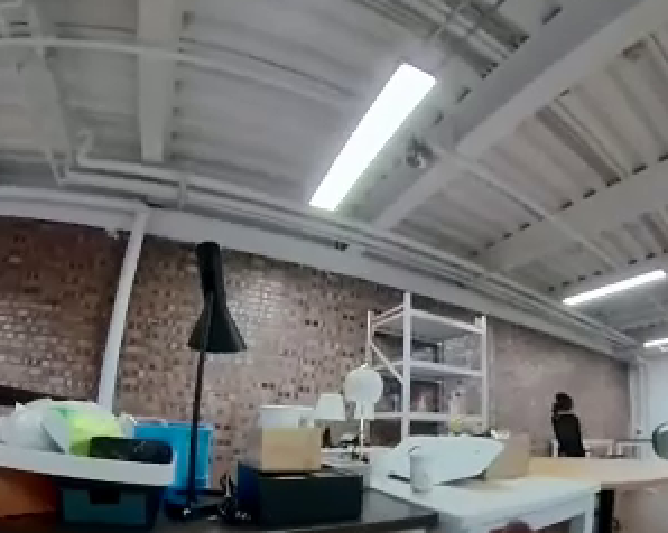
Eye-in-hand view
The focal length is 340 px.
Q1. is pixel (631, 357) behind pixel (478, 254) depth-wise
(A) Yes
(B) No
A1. A

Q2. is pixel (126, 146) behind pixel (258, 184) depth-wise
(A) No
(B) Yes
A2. A

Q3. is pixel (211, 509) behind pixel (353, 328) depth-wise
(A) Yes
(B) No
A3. B

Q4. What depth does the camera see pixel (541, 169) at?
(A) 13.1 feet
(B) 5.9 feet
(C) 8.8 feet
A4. C

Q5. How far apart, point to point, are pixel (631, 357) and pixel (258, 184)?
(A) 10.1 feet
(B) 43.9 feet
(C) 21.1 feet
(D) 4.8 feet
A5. C

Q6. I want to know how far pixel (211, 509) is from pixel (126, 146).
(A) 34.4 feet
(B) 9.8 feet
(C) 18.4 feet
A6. B

